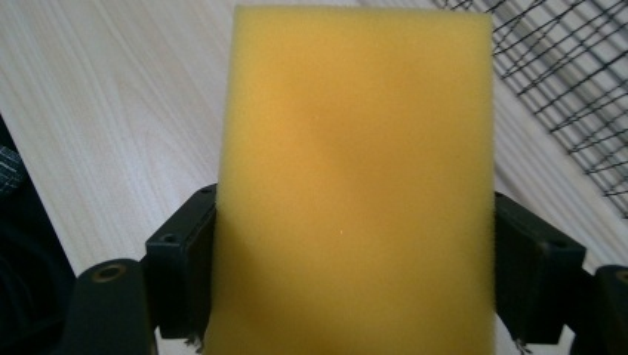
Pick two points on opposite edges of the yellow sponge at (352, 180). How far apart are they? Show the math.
Real size ~ 6.5 cm
Edges: (219, 180), (492, 180)
Apparent size = 492 - 219 = 273 px
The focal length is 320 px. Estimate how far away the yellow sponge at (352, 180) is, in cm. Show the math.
Depth = focal length * real size / apparent size = 320 * 6.5 / 273 = 7.6 cm
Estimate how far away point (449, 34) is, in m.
0.08
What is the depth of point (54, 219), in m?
0.18
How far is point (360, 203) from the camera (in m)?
0.07
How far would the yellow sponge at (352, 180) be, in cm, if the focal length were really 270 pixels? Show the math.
Depth = focal length * real size / apparent size = 270 * 6.5 / 273 = 6.4 cm
